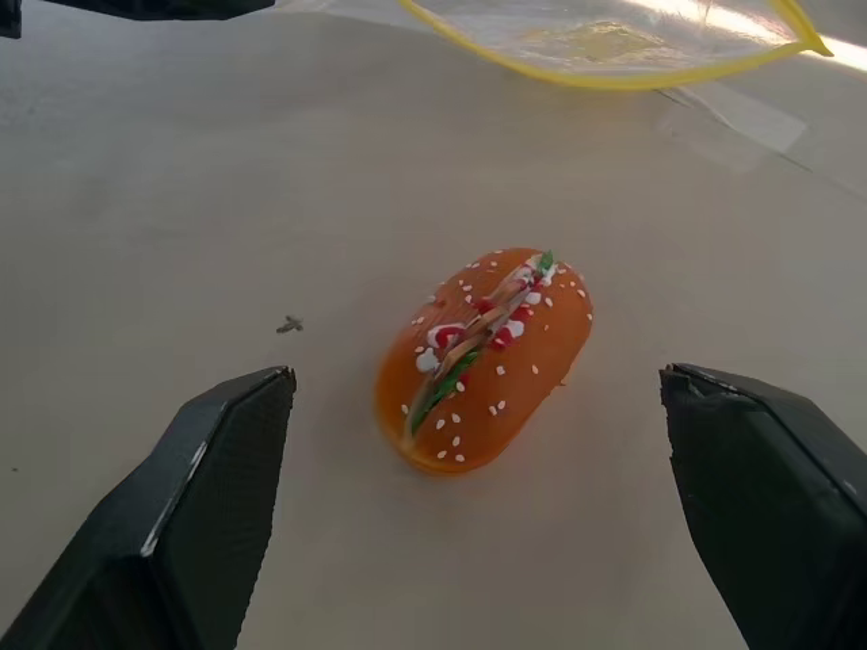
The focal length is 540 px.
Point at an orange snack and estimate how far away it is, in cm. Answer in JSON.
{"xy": [495, 341], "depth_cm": 13.7}
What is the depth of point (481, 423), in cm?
13.3
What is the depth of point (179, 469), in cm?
6.3
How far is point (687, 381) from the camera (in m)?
0.092
